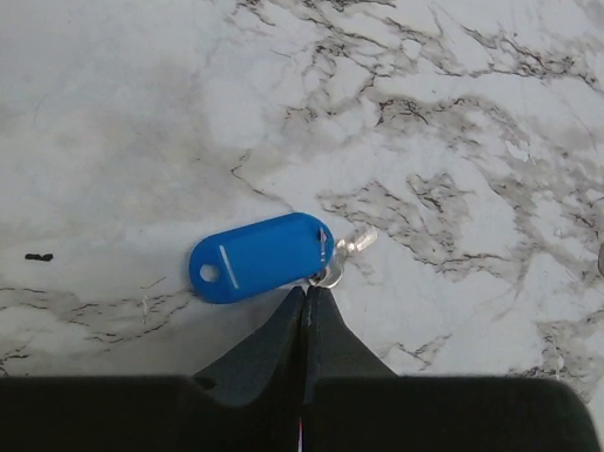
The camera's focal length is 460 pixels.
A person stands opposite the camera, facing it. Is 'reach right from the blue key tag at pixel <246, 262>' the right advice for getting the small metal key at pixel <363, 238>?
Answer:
no
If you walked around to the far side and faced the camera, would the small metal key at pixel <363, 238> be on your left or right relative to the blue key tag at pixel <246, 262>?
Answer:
left
